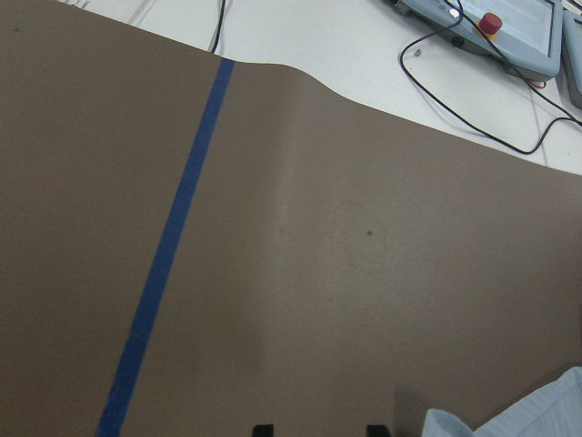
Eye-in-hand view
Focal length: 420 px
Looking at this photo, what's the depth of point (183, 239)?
Estimated at 0.243 m.

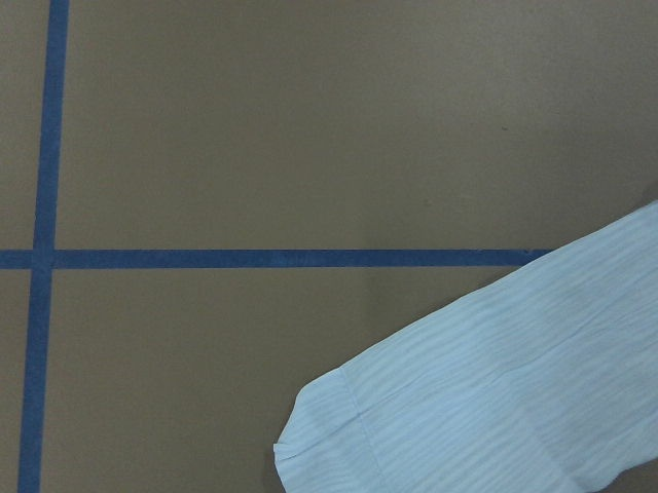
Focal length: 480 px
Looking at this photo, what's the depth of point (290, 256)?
Estimated at 0.262 m.

